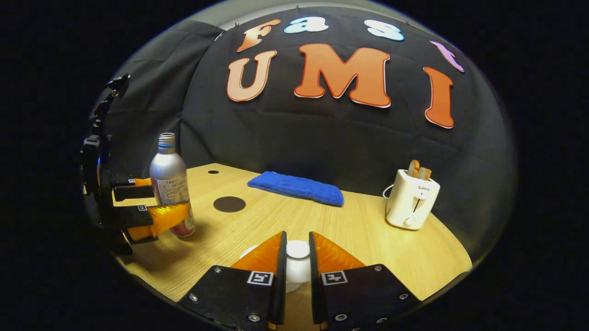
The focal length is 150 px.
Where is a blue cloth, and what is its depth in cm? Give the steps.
Position in the image: (297, 187)
Edge pixels: (254, 178), (343, 197)
Size in pixels = √((343 - 254)² + (197 - 178)²) = 91 px
Actual size ≈ 35.7 cm
Depth = focal length × actual size / size in pixels = 150 × 35.7 / 91 = 58.8 cm
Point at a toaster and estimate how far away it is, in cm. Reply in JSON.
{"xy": [411, 199], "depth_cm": 29.2}
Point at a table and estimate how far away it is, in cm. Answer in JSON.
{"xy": [368, 243], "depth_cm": 27.6}
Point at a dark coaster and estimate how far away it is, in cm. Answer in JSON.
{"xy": [229, 204], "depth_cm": 39.0}
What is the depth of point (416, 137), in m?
0.393
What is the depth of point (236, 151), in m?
0.699
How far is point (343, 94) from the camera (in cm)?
45.6
